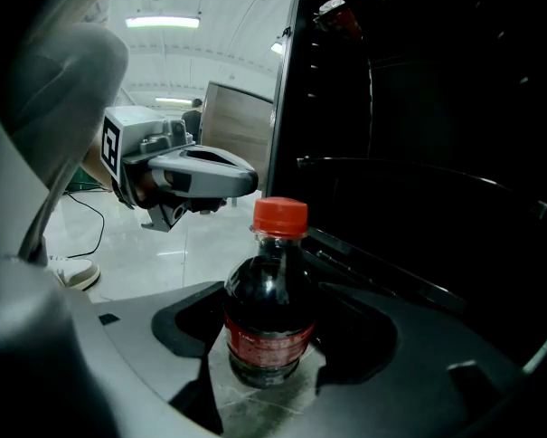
1. please estimate depth for the point at (190, 169)
Tell me briefly.
101 millimeters, roughly.
2. distance from camera to the point at (155, 149)? Tell me briefly.
Close to 102 millimeters.
3. depth from camera for the point at (172, 275)
Answer in a sentence.
I'd estimate 264 millimeters.
